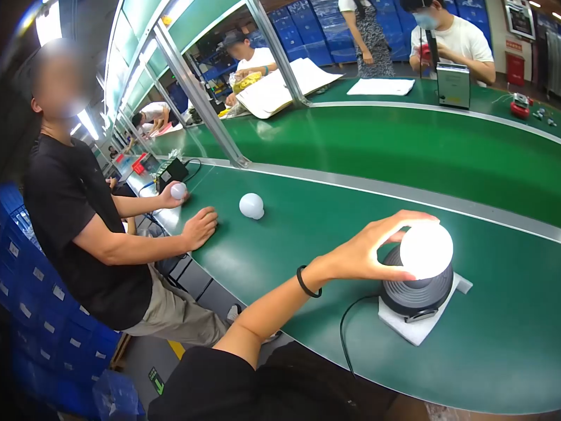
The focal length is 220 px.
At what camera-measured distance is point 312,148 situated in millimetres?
1177

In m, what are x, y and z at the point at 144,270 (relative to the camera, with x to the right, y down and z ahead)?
(-0.513, 0.219, 0.665)

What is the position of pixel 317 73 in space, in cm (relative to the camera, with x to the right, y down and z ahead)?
(19.7, -80.0, 106.2)

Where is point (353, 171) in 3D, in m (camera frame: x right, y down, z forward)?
(0.429, -0.236, 1.219)

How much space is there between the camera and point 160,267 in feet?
3.26

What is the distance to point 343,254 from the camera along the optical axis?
237mm

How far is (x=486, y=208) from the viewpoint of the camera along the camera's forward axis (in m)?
0.29

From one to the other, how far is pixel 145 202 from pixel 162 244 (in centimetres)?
35.3

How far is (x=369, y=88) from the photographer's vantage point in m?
0.80

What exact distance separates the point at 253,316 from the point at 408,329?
0.734 ft

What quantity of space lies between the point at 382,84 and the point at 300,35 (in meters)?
3.84

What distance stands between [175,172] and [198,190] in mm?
214

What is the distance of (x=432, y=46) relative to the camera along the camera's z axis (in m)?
0.49

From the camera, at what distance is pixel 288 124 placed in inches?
44.19

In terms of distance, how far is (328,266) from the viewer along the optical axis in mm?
245

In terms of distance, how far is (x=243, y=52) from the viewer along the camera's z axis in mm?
1344
